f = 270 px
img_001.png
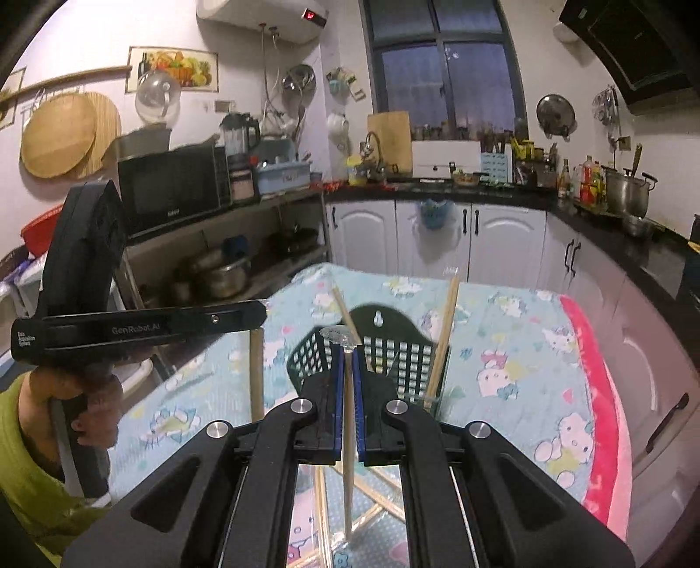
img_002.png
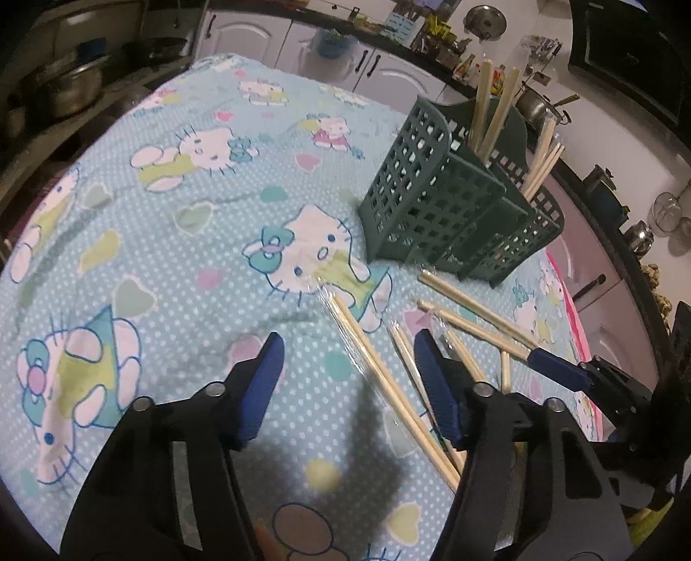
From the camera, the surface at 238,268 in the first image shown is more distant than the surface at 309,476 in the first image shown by 79.4 cm.
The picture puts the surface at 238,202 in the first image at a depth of 103.6 cm.
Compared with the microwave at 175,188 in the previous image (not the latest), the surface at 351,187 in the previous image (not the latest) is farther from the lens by 74.3 cm.
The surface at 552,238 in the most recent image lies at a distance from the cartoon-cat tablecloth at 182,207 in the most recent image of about 33.4 cm.
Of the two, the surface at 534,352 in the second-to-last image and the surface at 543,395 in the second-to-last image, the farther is the surface at 534,352 in the second-to-last image.
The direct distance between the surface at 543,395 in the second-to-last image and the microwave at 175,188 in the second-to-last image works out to 110.8 cm.
